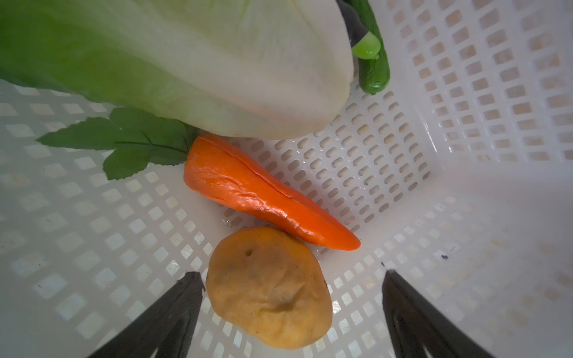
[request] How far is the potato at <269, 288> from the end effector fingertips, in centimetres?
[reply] 2.8 centimetres.
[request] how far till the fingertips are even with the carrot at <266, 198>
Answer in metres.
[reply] 0.052 metres.
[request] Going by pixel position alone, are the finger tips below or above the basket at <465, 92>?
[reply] Below.
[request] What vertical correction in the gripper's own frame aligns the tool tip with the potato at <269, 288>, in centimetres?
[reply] Down 2.2 centimetres.
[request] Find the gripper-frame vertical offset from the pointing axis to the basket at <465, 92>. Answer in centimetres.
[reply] Up 7.1 centimetres.
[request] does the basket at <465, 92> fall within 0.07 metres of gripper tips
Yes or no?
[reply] No.
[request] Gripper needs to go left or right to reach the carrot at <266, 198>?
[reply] Left.
